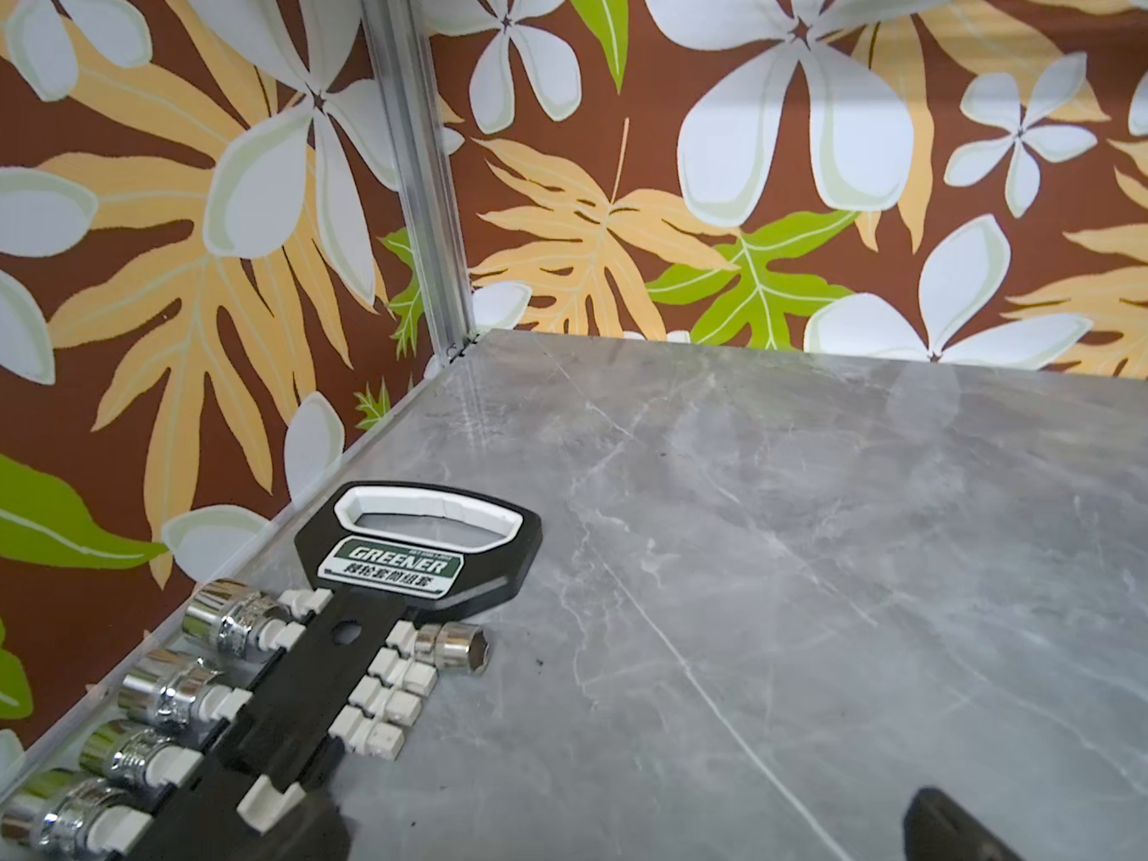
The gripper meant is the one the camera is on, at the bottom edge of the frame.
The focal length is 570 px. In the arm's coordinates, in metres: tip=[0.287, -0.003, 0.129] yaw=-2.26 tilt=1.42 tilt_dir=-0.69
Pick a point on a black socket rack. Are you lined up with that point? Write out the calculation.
Black socket rack: pixel (342, 649)
Spot straight below the gripper: below the image
Error right in the image ≈ -0.127 m
Error up in the image ≈ 0.126 m
Image right, in the arm's axes = (cos(yaw), sin(yaw)) = (cos(-2.26), sin(-2.26)) = (-0.636, -0.772)
Image up, in the arm's axes = (-sin(yaw), cos(yaw)) = (0.772, -0.636)
Move = error right * image right + error up * image up = -0.127 * (-0.636, -0.772) + 0.126 * (0.772, -0.636) = (0.178, 0.018) m
Goal = tip + move = (0.287, -0.003) + (0.178, 0.018) = (0.465, 0.015) m
Distance to move = sqrt(0.178^2 + 0.018^2) = 0.179 m
Lined up (within 0.02 m)? 0.179 >= 0.02, so no
